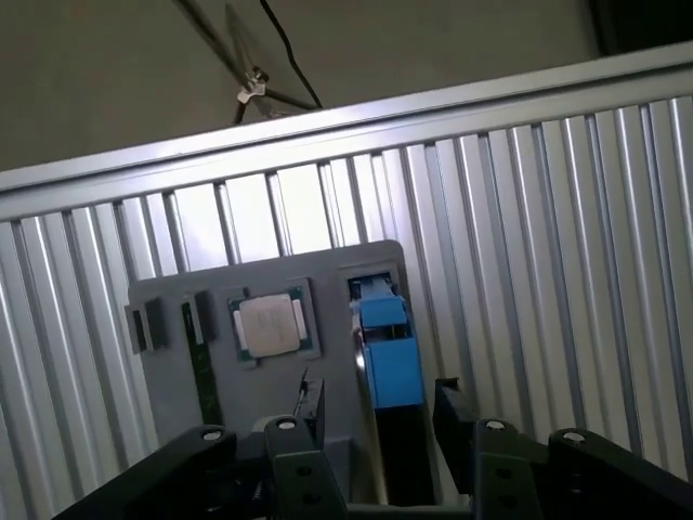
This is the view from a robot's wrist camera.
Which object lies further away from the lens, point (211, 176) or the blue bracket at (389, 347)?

point (211, 176)

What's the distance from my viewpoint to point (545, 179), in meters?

0.326

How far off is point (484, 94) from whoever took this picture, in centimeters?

31.9

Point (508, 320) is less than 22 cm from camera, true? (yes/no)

No

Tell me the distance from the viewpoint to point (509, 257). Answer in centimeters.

32.4

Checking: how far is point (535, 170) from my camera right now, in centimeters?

32.3

